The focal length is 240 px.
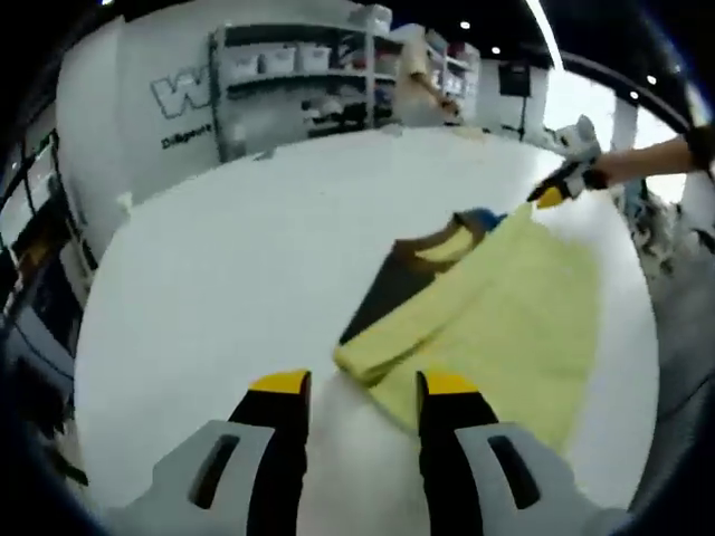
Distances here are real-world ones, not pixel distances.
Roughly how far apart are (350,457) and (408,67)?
1789mm

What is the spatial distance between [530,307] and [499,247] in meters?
0.084

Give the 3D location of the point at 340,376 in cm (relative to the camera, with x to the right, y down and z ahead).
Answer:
(-1.6, 7.5, 15.3)

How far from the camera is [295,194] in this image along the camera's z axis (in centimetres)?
39.9

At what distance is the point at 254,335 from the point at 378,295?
0.112 metres

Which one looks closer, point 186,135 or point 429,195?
point 429,195

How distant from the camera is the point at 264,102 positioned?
1904mm

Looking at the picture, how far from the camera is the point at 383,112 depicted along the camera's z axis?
2428 mm

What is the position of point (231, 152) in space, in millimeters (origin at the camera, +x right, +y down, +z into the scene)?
(-1081, -959, 1578)

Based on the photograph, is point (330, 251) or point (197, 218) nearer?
point (330, 251)

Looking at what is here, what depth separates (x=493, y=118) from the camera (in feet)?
11.563

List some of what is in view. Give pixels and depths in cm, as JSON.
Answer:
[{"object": "yellow garment", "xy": [503, 303], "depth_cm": 18.8}, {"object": "folded garment", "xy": [493, 324], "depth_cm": 17.2}, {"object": "white table", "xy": [223, 257], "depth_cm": 26.2}]

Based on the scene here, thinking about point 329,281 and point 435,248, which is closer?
point 329,281

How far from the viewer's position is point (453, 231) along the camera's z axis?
28.6 centimetres

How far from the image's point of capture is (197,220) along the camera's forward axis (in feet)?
1.154

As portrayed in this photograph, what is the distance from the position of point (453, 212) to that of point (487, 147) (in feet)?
2.700

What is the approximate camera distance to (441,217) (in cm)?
32.6

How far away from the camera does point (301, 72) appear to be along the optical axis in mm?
1484
